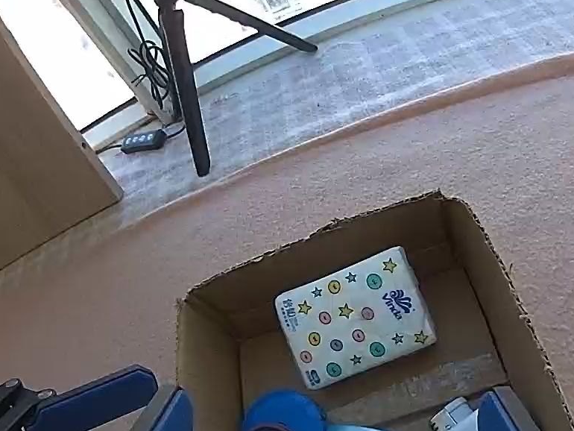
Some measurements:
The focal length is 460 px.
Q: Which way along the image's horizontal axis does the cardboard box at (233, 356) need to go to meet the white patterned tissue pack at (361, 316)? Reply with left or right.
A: right
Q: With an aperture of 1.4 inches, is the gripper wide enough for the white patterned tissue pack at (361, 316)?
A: no
